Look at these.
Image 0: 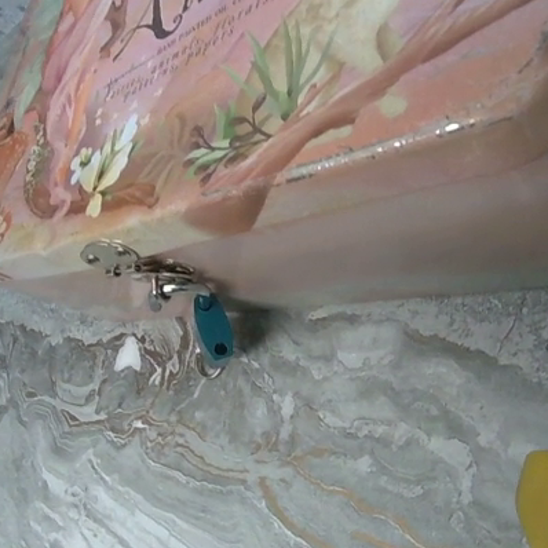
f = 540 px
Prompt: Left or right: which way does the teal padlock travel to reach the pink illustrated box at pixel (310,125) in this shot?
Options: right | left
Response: right

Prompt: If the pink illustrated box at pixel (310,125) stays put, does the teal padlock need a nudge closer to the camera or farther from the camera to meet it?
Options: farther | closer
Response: closer

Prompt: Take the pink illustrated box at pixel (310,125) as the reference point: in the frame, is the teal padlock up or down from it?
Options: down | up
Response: down

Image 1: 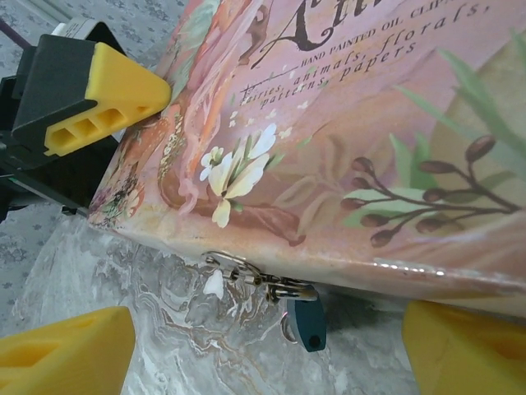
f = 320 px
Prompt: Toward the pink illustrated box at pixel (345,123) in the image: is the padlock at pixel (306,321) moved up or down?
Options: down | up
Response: up

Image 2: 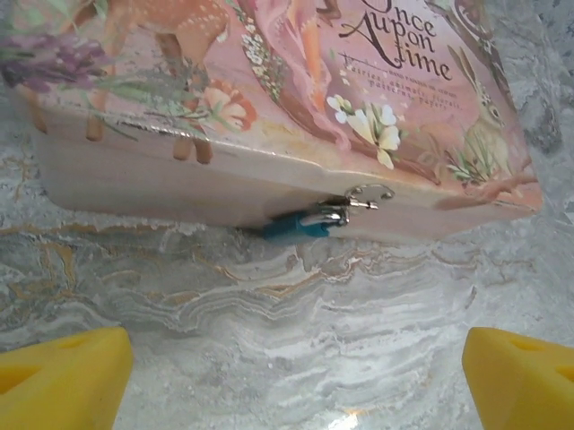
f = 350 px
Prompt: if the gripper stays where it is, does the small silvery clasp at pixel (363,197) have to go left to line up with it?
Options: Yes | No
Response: Yes

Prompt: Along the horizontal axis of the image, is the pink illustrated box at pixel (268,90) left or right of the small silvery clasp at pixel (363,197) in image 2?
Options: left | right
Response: left

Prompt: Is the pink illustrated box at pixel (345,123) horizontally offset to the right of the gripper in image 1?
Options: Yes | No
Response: Yes

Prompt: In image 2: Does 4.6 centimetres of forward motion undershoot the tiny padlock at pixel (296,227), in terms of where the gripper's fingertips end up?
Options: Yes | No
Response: Yes

